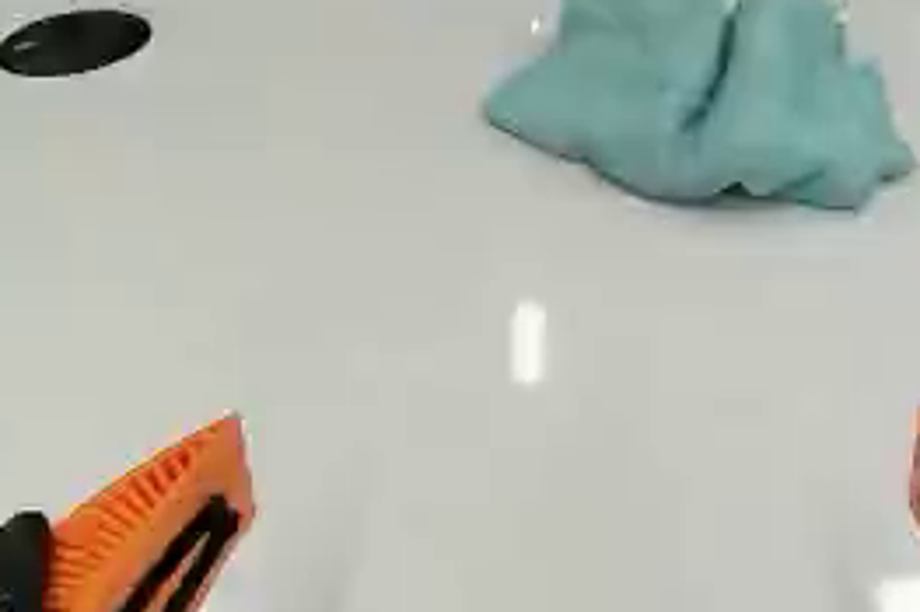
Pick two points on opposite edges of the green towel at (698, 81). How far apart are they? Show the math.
Actual span ≈ 20.4 cm
Opposite edges: (562, 27), (912, 167)
Apparent span = √((912 - 562)² + (167 - 27)²) = 377 px
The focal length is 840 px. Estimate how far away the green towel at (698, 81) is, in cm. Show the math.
Distance = focal length · actual span / apparent span = 840 · 20.4 / 377 = 45.5 cm
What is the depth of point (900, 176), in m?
0.416
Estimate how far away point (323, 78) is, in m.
0.483
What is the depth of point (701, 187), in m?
0.387
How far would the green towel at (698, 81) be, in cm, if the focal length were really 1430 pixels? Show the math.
Distance = focal length · actual span / apparent span = 1430 · 20.4 / 377 = 77.4 cm
